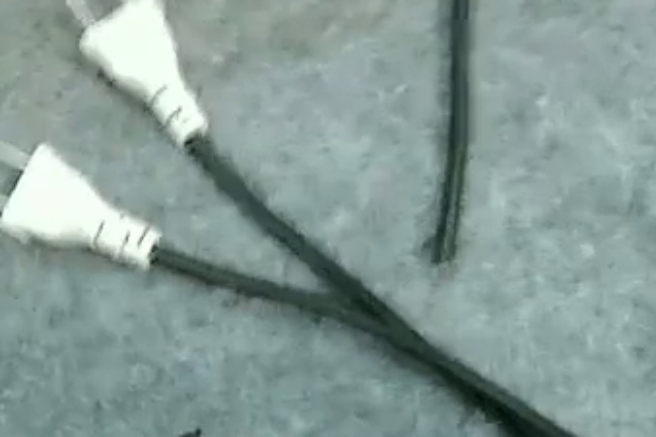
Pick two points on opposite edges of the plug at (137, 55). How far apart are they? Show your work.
Physical size ≈ 2.0 cm
Edges: (102, 69), (173, 42)
Size in the image = √((173 − 102)² + (69 − 42)²) = 76 px
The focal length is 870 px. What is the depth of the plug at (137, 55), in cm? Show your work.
Depth = focal length × physical size ÷ size in the image = 870 × 2.0 ÷ 76 = 22.9 cm
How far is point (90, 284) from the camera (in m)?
0.225
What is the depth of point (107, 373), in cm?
21.9
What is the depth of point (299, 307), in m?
0.212
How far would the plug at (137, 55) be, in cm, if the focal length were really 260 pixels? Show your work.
Depth = focal length × physical size ÷ size in the image = 260 × 2.0 ÷ 76 = 6.8 cm
